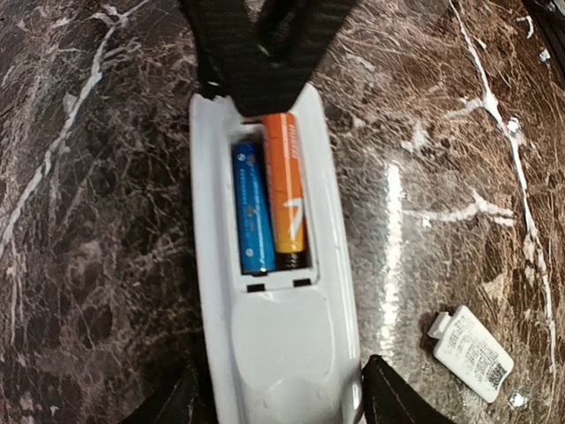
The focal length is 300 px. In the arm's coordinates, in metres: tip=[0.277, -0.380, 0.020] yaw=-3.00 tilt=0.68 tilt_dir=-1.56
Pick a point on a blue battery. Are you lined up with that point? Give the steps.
Blue battery: pixel (253, 225)
Where the gripper would land if lowered straight down: (282, 373)
Offset right in the image ≈ -0.009 m
Offset up in the image ≈ 0.048 m
Image right, in the arm's axes = (cos(yaw), sin(yaw)) = (cos(-3.00), sin(-3.00)) = (-0.990, -0.141)
Image up, in the arm's axes = (-sin(yaw), cos(yaw)) = (0.141, -0.990)
Move = offset right * image right + offset up * image up = -0.009 * (-0.990, -0.141) + 0.048 * (0.141, -0.990) = (0.016, -0.046) m
New position = tip + move = (0.277, -0.380) + (0.016, -0.046) = (0.293, -0.426) m
Distance to move = sqrt(0.016^2 + (-0.046)^2) = 0.049 m
Lined up (within 0.02 m)? 0.049 >= 0.02, so no
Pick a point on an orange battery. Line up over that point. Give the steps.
Orange battery: pixel (281, 143)
Where the gripper would land if lowered straight down: (282, 373)
Offset right in the image ≈ -0.001 m
Offset up in the image ≈ 0.072 m
Image right, in the arm's axes = (cos(yaw), sin(yaw)) = (cos(-3.00), sin(-3.00)) = (-0.990, -0.141)
Image up, in the arm's axes = (-sin(yaw), cos(yaw)) = (0.141, -0.990)
Move = offset right * image right + offset up * image up = -0.001 * (-0.990, -0.141) + 0.072 * (0.141, -0.990) = (0.011, -0.071) m
New position = tip + move = (0.277, -0.380) + (0.011, -0.071) = (0.288, -0.451) m
Distance to move = sqrt(0.011^2 + (-0.071)^2) = 0.072 m
Lined up to begin with (within 0.02 m)? 0.072 >= 0.02, so no
